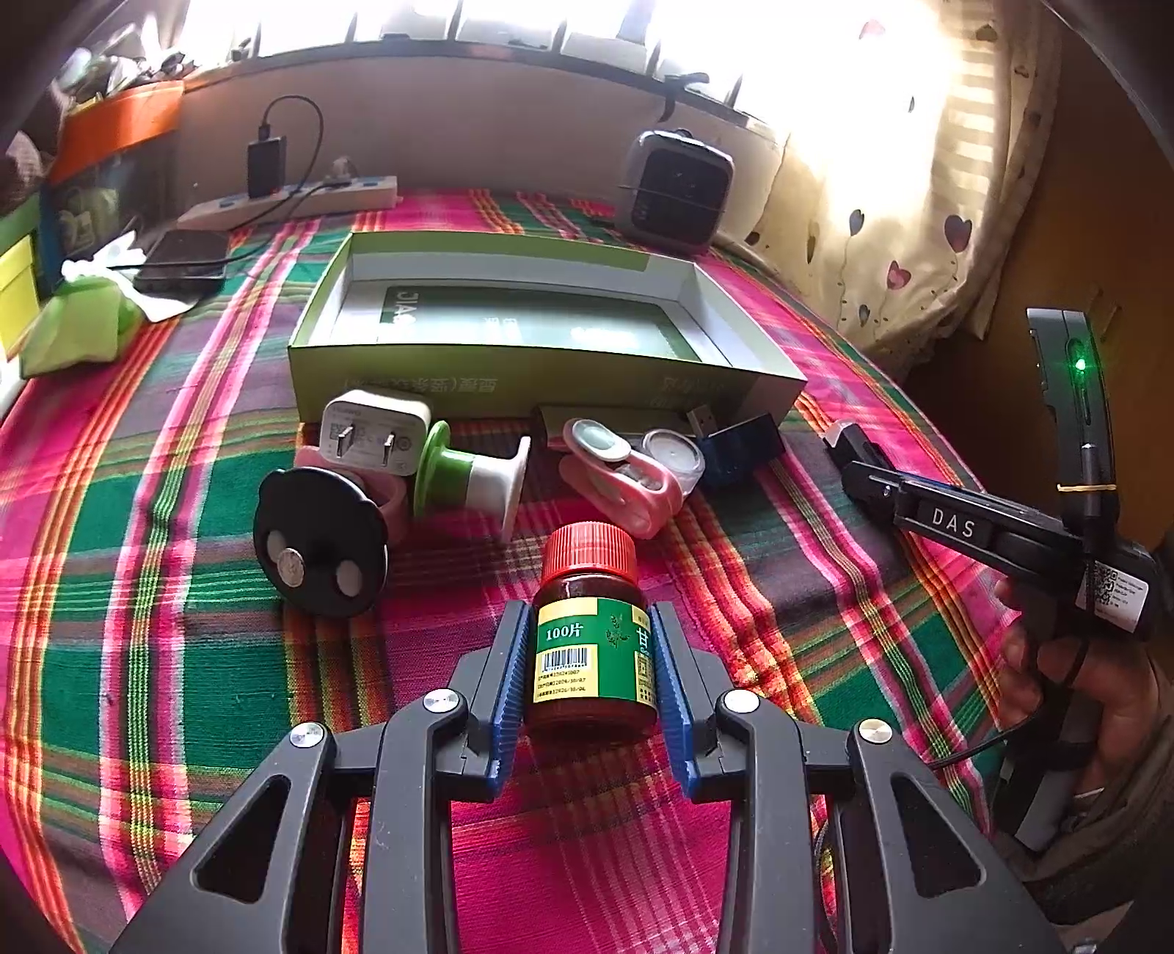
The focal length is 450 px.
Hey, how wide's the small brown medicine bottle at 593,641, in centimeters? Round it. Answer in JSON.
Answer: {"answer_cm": 3}
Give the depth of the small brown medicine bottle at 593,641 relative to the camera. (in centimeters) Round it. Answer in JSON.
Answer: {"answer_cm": 10}
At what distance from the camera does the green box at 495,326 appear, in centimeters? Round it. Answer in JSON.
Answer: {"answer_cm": 23}
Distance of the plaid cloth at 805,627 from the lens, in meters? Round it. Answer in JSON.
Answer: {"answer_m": 0.15}
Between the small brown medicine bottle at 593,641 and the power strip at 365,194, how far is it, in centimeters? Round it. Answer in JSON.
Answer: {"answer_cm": 48}
